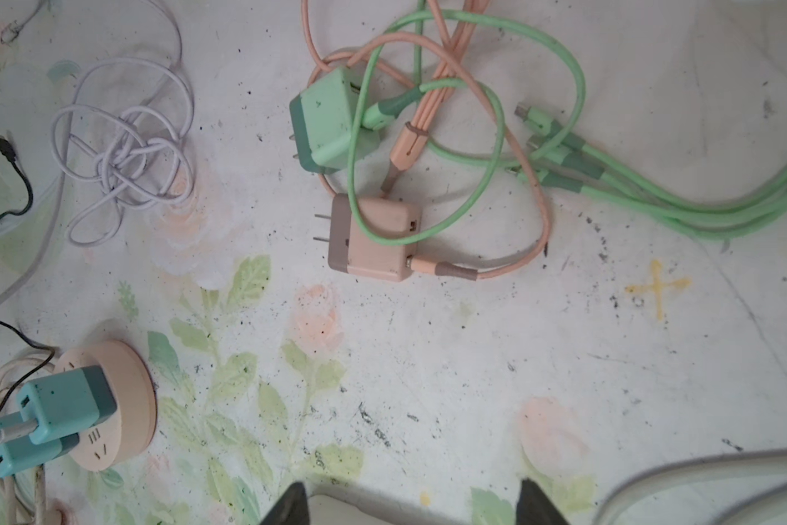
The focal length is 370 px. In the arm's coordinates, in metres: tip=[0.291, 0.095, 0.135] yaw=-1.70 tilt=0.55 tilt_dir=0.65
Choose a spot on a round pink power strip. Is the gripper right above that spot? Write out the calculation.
Round pink power strip: at (120, 437)
Where the gripper would land: (502, 363)
Error right in the picture ≈ -0.297 m
Error up in the picture ≈ -0.083 m
Picture right, in the arm's axes = (cos(yaw), sin(yaw)) = (cos(-1.70), sin(-1.70)) = (-0.129, -0.992)
Picture up, in the arm's axes = (-sin(yaw), cos(yaw)) = (0.992, -0.129)
Move = error right * picture right + error up * picture up = -0.297 * (-0.129, -0.992) + (-0.083) * (0.992, -0.129) = (-0.044, 0.305) m
Target = tip + move = (0.291, 0.095) + (-0.044, 0.305) = (0.247, 0.400) m
Length of the move = sqrt((-0.044)^2 + 0.305^2) = 0.308 m
Lined up (within 0.02 m)? 0.308 >= 0.02, so no
